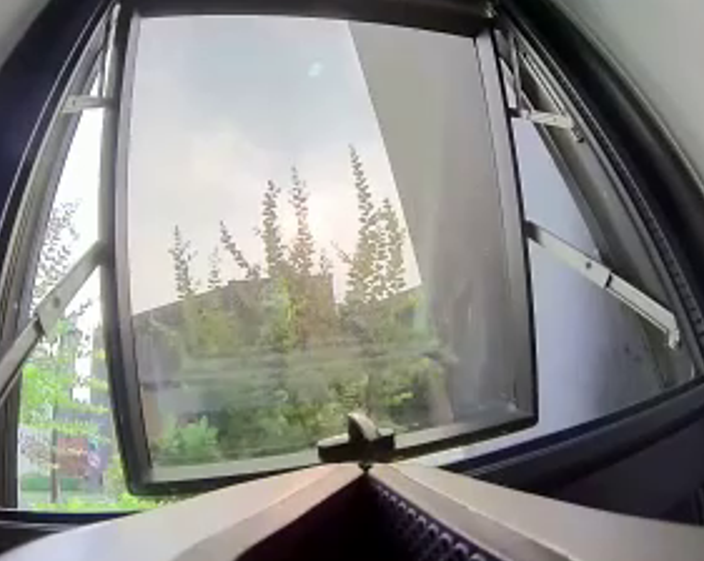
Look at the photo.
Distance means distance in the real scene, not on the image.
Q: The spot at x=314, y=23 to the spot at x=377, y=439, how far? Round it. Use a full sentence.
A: From the spot at x=314, y=23 to the spot at x=377, y=439 it is 72 cm.
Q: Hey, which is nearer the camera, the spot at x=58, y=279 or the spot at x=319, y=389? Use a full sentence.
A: Between the spot at x=58, y=279 and the spot at x=319, y=389, the lens is nearest to the spot at x=58, y=279.
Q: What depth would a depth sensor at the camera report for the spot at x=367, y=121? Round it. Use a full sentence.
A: The estimated depth of the spot at x=367, y=121 from the camera is 62 cm.
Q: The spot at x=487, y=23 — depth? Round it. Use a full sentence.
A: Along the camera's viewing axis, the spot at x=487, y=23 is 64 cm out.
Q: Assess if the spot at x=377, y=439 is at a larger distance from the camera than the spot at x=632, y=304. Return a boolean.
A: true
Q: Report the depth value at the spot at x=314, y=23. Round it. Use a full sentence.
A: In camera coordinates, the spot at x=314, y=23 has a depth of 60 cm.
